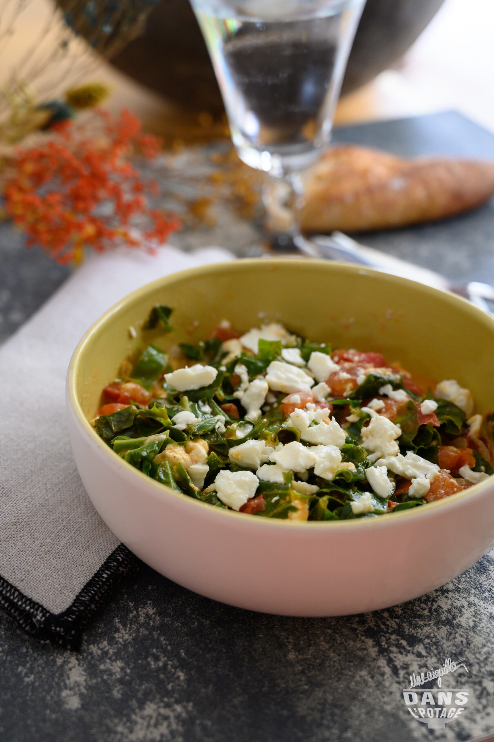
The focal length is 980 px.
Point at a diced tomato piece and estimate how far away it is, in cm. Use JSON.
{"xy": [359, 358], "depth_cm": 39.5}
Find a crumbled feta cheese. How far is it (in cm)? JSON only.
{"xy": [409, 466], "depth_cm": 33.6}
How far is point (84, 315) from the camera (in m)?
0.45
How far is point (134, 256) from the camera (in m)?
0.50
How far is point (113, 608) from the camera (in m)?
0.33
